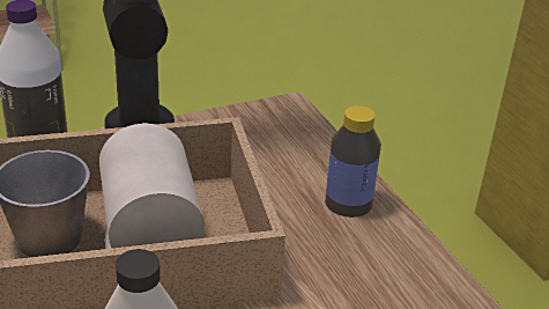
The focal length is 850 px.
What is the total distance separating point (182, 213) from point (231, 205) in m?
0.16

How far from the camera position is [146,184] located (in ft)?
2.41

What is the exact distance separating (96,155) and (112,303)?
32.3 cm

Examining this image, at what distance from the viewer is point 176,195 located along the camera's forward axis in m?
0.73

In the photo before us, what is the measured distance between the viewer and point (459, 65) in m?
2.79

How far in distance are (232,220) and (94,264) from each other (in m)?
0.20

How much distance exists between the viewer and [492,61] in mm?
2824

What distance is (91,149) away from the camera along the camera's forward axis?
2.868ft

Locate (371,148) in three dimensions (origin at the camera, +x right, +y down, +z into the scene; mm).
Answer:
(96, -6, 855)

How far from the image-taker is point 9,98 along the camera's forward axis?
874mm

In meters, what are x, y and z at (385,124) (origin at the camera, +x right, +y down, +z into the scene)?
(0.319, -0.086, 2.476)

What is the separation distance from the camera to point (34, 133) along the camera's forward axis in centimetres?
89.4

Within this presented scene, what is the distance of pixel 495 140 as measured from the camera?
201.1cm

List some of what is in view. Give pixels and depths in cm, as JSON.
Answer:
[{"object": "mug", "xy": [148, 189], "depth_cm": 72.9}, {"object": "cup", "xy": [43, 186], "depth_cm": 84.3}, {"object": "bottle", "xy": [29, 75], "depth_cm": 85.5}]
